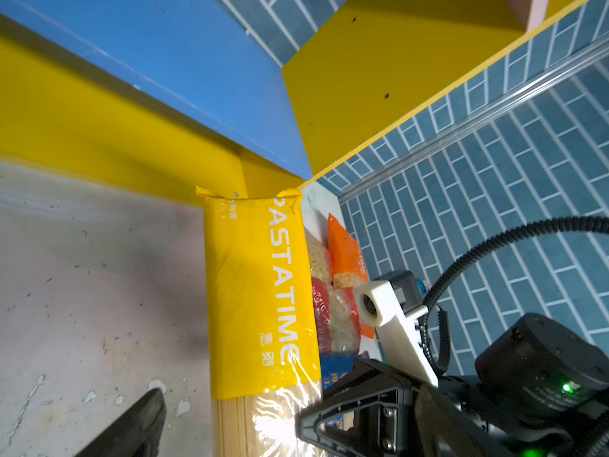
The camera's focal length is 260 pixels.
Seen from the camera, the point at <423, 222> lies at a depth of 0.795 metres.
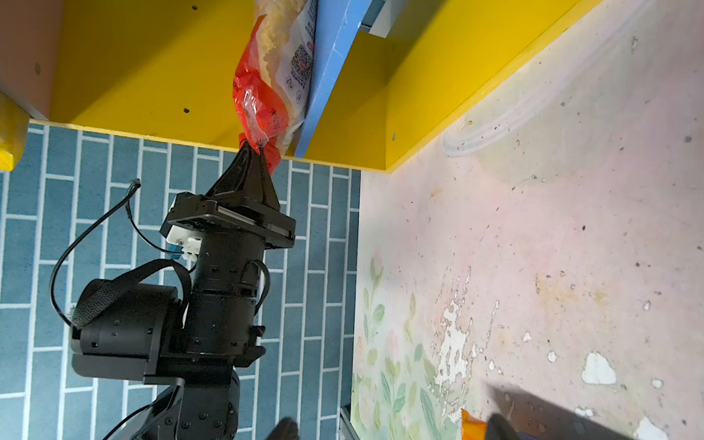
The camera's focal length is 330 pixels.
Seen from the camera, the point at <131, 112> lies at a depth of 0.416 metres.
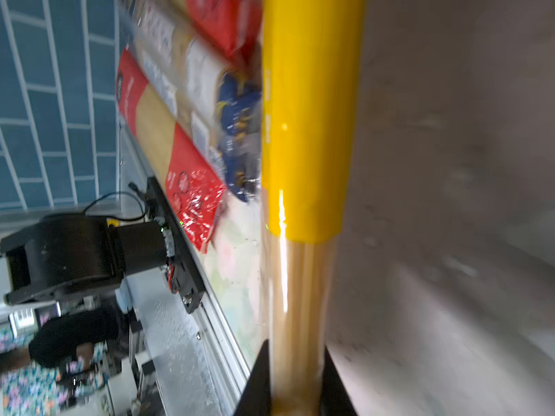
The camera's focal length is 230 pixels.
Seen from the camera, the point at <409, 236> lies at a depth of 0.105 metres.
